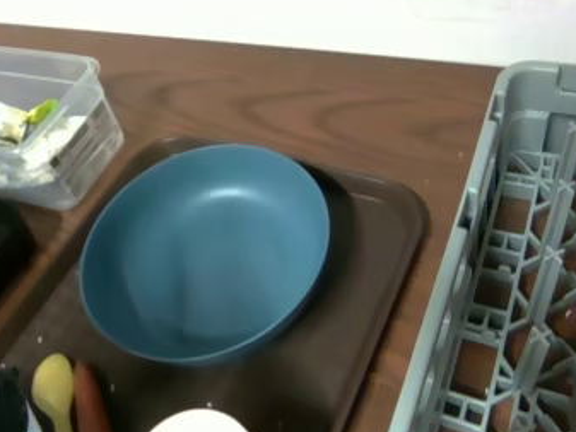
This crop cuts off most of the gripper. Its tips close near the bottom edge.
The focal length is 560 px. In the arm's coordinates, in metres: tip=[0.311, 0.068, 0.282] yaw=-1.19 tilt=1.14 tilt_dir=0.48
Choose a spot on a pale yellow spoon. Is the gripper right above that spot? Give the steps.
Pale yellow spoon: pixel (50, 391)
Spot straight below the gripper: below the picture
Offset right in the picture ≈ -0.246 m
Offset up in the picture ≈ 0.130 m
Picture right, in the arm's axes = (cos(yaw), sin(yaw)) = (cos(-1.19), sin(-1.19)) = (0.372, -0.928)
Picture up, in the arm's axes = (-sin(yaw), cos(yaw)) = (0.928, 0.372)
Move = offset right * picture right + offset up * picture up = -0.246 * (0.372, -0.928) + 0.130 * (0.928, 0.372) = (0.029, 0.277) m
Target = tip + move = (0.311, 0.068) + (0.029, 0.277) = (0.340, 0.345) m
Length of the move = sqrt(0.029^2 + 0.277^2) = 0.279 m
Lined up (within 0.02 m)? 0.279 >= 0.02, so no
